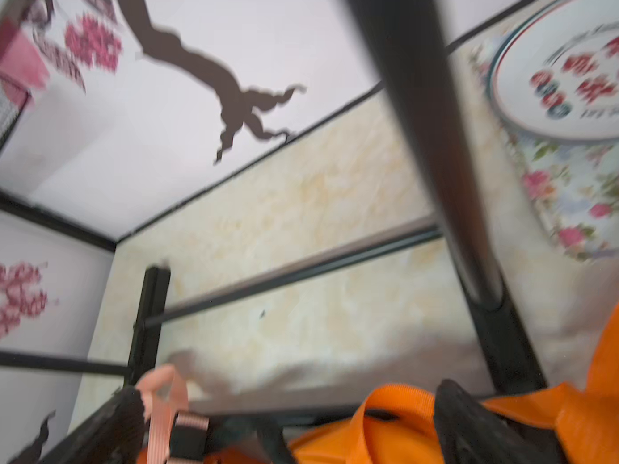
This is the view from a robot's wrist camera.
**Question:** Find the depth of the spot at (608, 167). In centimetres, please. A rough figure will do. Just the number.
**Answer:** 31

**Question:** When you look at this photo, can you tell me which of the two, the spot at (524, 92) or the spot at (101, 229), is positioned farther away from the camera that took it?
**Answer:** spot at (101, 229)

**Question:** Checking: how far is the spot at (93, 223) from my camera right now in centimetres? A rough figure will do. Just the number.
**Answer:** 77

**Question:** How far away from the viewer does the spot at (27, 374) sit in centimetres? A rough figure will do. Just the number.
**Answer:** 62

